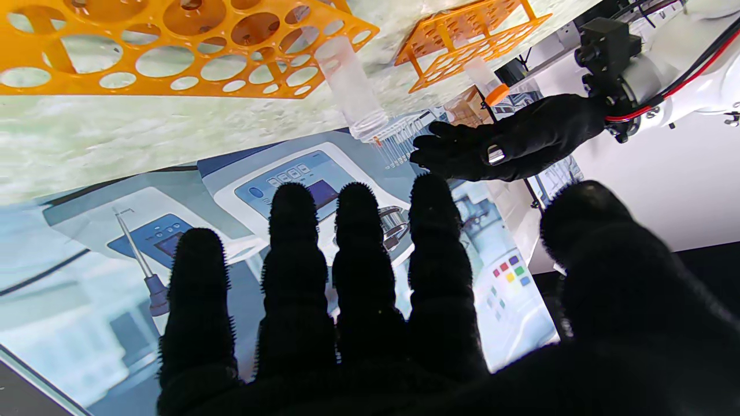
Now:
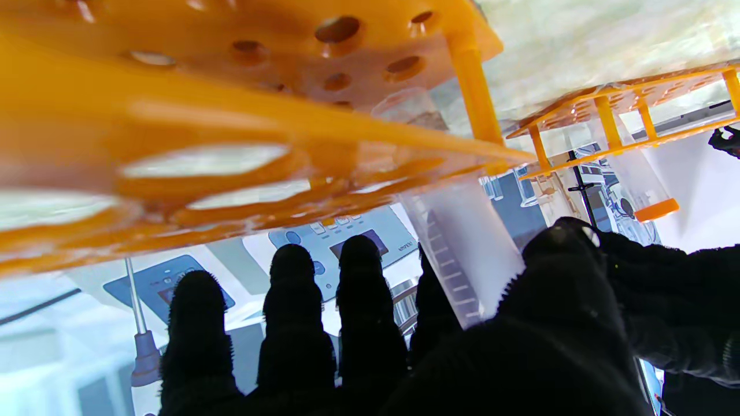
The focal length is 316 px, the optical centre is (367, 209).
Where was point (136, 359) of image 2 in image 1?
[150, 296]
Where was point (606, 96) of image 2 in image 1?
[441, 20]
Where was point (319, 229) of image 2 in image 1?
[276, 183]
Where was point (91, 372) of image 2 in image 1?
[116, 309]
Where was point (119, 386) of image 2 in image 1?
[142, 317]
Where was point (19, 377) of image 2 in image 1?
[59, 319]
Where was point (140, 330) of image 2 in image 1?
[147, 275]
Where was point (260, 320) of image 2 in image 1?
[244, 257]
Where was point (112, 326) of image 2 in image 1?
[123, 274]
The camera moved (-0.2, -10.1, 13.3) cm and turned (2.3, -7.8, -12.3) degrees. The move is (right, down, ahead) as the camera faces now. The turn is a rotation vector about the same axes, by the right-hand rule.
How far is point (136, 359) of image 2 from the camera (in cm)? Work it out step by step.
Same point in image 1: (150, 296)
Lens distortion: small
Corrected for the turn = (150, 296) rotated by (-2.3, 7.8, 12.3) degrees = (193, 261)
Shift in y = 261 − 359 = -98 px
Pixels from centre = 261 − 209 = 52 px
Depth = (focal length × move down − pixels from centre × move ahead) ÷ shift = (316 × (-10.1) − 52 × 13.3) ÷ (-98) = (-3191.6 − 691.6) ÷ (-98) = -3883.2 ÷ (-98) = 39.6 cm
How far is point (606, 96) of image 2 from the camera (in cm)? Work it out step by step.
Same point in image 1: (441, 20)
Lens distortion: small
Corrected for the turn = (441, 20) rotated by (-2.3, 7.8, 12.3) degrees = (525, 53)
Shift in x = 525 − 606 = -81 px
Pixels from centre = 525 − 367 = 158 px
Depth = (focal length × move right − pixels from centre × move ahead) ÷ shift = (316 × (-0.2) − 158 × 13.3) ÷ (-81) = (-63.2 − 2101.4) ÷ (-81) = -2164.6 ÷ (-81) = 26.7 cm
